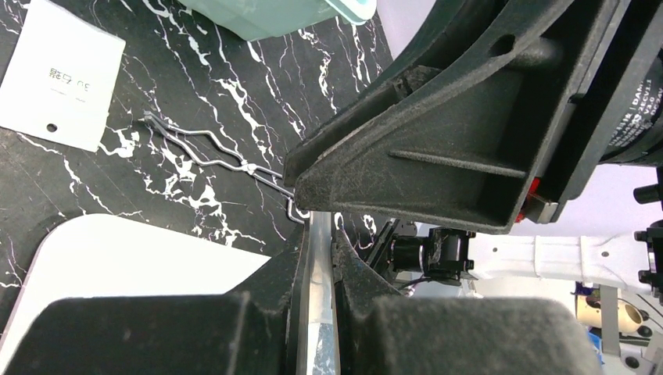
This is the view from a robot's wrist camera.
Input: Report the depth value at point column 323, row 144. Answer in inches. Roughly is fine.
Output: About 5 inches
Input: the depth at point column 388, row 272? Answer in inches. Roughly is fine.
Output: About 23 inches
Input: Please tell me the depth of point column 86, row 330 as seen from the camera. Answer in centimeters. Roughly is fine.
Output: About 3 centimeters
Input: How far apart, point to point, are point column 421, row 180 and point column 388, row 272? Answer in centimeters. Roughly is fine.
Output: About 49 centimeters
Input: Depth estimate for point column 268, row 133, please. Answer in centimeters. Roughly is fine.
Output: About 39 centimeters
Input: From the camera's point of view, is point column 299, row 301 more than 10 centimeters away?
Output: No
